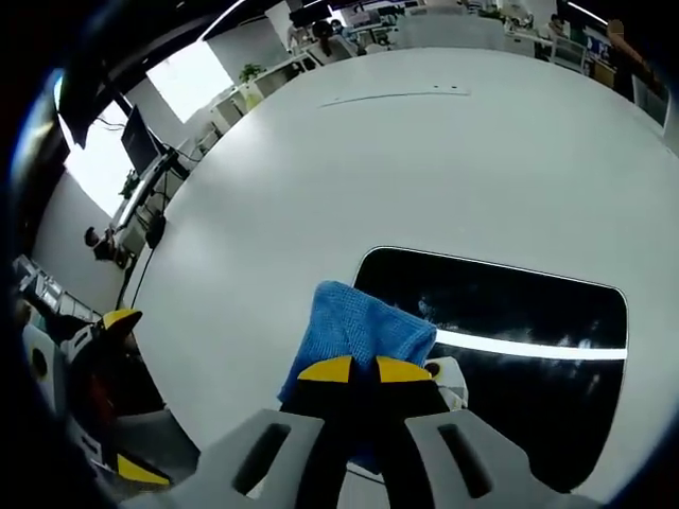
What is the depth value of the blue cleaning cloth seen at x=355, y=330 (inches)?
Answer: 4.5 inches
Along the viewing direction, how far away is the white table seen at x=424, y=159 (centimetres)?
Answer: 20.9 centimetres
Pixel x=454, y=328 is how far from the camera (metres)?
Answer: 0.122 metres
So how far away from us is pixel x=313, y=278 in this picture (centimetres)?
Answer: 18.2 centimetres
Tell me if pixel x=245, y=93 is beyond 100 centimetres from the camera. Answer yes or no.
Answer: yes
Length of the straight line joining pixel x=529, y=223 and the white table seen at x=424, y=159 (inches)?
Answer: 4.9 inches
